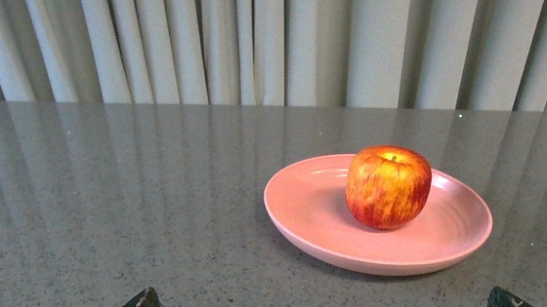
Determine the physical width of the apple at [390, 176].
~6.5 centimetres.
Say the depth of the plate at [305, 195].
~38.4 centimetres.
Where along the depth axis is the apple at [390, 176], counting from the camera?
~29.9 centimetres.
